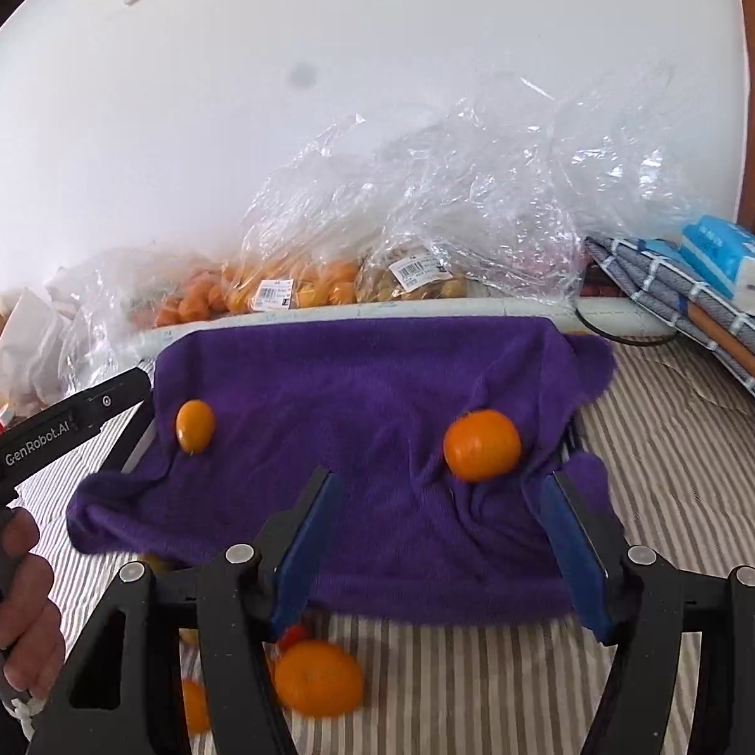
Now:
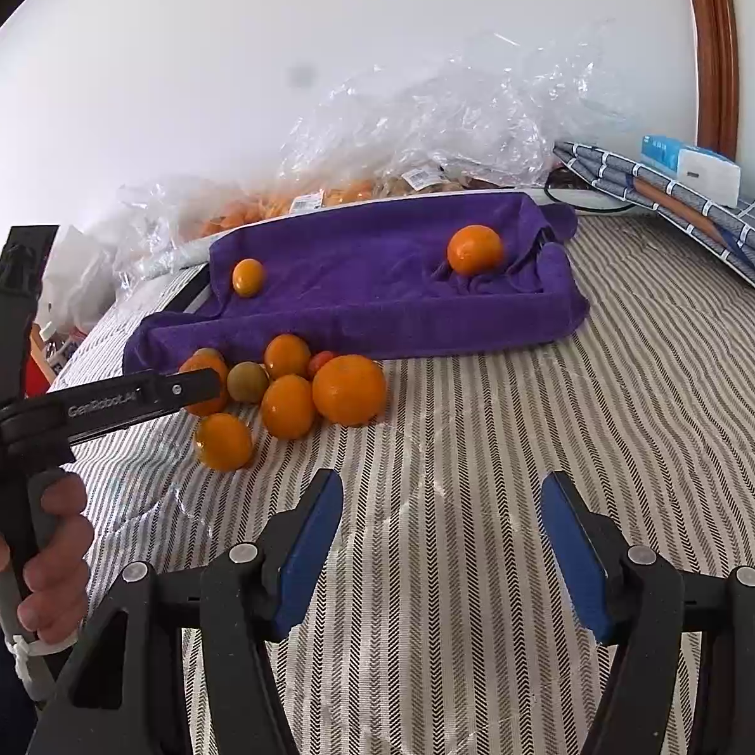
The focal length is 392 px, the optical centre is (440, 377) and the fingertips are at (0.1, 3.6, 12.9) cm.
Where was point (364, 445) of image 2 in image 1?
[341, 738]
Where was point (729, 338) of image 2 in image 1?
out of view
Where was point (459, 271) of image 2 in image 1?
[459, 475]
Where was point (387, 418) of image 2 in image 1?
[367, 707]
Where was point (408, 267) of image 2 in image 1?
[392, 443]
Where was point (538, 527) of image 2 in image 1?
out of view
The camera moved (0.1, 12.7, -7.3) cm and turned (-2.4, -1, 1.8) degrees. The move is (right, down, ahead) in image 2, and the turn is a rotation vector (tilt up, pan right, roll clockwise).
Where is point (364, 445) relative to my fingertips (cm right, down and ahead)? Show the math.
Match in image 1: (341, 738)
Lens distortion: too large to triangulate
Depth ~ 20.0 cm
Right of the camera ~ -4.0 cm
Down from the camera ~ 3.6 cm
Offset = (right, down, depth) - fingertips = (-4.0, 3.6, 20.0) - (0.1, 3.6, 12.9) = (-4.1, 0.0, 7.1) cm
If I closed now, would that point be between the fingertips? no
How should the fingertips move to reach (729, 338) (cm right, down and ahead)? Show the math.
Match in image 1: out of view, so can't triangulate
Depth ~ 22.7 cm
Right of the camera ~ 21.1 cm
Down from the camera ~ -2.8 cm
Offset = (right, down, depth) - fingertips = (21.1, -2.8, 22.7) - (0.1, 3.6, 12.9) = (21.0, -6.4, 9.8) cm
If I closed now, would that point be between the fingertips? no
